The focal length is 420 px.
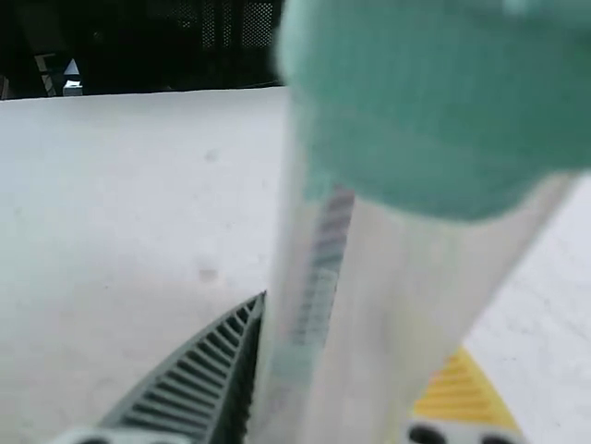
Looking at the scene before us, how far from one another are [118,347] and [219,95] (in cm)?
29.1

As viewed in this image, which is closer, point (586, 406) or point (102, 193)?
point (586, 406)

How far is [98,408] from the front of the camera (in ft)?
0.694

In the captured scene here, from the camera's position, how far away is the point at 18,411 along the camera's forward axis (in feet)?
0.677

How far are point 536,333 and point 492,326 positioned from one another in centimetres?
2.8

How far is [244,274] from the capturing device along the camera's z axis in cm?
27.9

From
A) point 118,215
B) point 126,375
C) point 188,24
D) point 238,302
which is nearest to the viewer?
point 126,375

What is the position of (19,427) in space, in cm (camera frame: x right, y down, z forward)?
(-13.4, 10.0, 20.1)

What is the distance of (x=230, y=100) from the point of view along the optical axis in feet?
1.437

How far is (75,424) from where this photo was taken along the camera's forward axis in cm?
20.5

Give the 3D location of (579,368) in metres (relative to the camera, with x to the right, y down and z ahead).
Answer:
(0.172, 0.089, 0.252)

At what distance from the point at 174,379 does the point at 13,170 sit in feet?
1.042

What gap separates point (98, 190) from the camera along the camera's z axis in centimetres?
32.4

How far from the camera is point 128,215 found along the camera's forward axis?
0.307m

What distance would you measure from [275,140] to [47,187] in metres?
0.192

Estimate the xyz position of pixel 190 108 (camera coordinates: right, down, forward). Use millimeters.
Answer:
(-105, -113, 419)

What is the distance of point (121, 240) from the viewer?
0.954 feet

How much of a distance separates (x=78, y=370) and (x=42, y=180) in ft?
0.559

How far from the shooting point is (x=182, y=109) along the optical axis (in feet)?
1.366

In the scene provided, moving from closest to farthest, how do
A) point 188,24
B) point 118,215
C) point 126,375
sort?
point 126,375, point 118,215, point 188,24

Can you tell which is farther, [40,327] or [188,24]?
[188,24]

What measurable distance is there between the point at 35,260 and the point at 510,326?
31.0cm

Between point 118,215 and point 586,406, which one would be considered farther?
point 118,215
